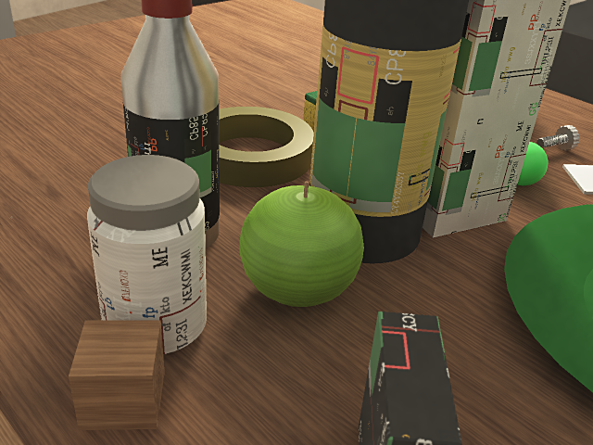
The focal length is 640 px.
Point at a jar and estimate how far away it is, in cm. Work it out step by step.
Location: (150, 245)
Opposite edges: (144, 155), (148, 319)
Apparent size = √((148 − 144)² + (319 − 155)²) = 164 px
True size ≈ 8.9 cm
Distance = focal length × true size ÷ apparent size = 640 × 8.9 ÷ 164 = 34.7 cm
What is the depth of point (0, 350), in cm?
36.7
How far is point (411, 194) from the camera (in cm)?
43.5
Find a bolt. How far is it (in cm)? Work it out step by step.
Location: (561, 139)
Opposite edges: (542, 137), (578, 137)
Apparent size = 578 − 542 = 36 px
True size ≈ 3.6 cm
Distance = focal length × true size ÷ apparent size = 640 × 3.6 ÷ 36 = 64.0 cm
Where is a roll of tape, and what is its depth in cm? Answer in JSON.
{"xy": [263, 162], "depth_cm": 52.6}
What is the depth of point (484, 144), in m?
0.459
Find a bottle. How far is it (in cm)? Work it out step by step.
Location: (174, 99)
Opposite edges: (125, 125), (218, 123)
Apparent size = √((218 − 125)² + (125 − 123)²) = 93 px
True size ≈ 5.9 cm
Distance = focal length × true size ÷ apparent size = 640 × 5.9 ÷ 93 = 40.6 cm
